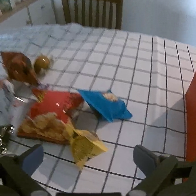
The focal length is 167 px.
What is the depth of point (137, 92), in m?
0.320
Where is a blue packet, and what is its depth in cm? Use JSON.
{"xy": [105, 105], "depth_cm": 24.1}
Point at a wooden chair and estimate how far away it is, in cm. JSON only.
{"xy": [92, 7], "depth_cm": 98.6}
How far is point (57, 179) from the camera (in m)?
0.225
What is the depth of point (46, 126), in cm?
23.7
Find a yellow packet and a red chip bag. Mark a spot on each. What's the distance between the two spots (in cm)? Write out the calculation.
Yellow packet: at (86, 146), depth ≈ 21.2 cm
Red chip bag: at (52, 117), depth ≈ 23.1 cm
Offset in the image plane ≈ 6.0 cm
Depth offset = 23.1 − 21.2 = 1.9 cm
Straight-line distance = √(offset in the image plane² + depth offset²) = √(6.0² + 1.9²) = 6.3 cm
